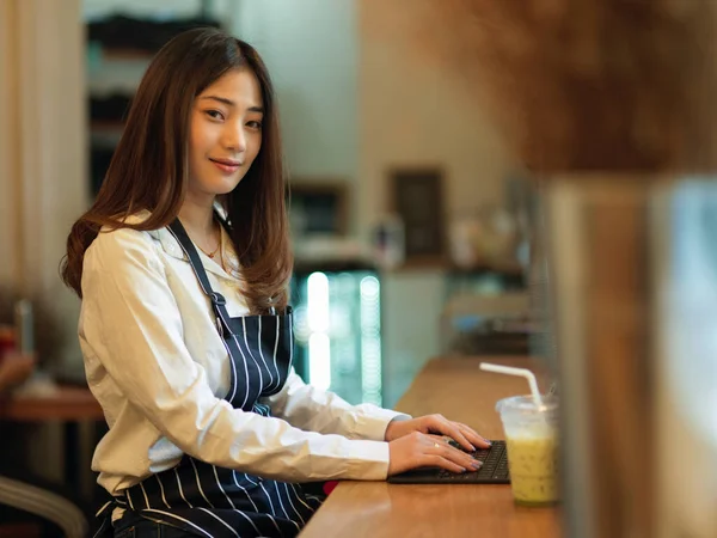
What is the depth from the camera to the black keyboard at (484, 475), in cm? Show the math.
Edge pixels: (387, 478), (510, 478)
Real span across the line of sight ≈ 15.4 cm
Apparent span = 510 - 387 = 123 px
Focal length ≈ 1770 px
Depth = focal length * real span / apparent span = 1770 * 15.4 / 123 = 221.6 cm
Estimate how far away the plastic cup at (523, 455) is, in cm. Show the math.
Edge pixels: (528, 395), (529, 504)
Real span across the line of sight ≈ 12.8 cm
Apparent span = sqrt((529 - 528)^2 + (504 - 395)^2) = 109 px
Depth = focal length * real span / apparent span = 1770 * 12.8 / 109 = 207.9 cm
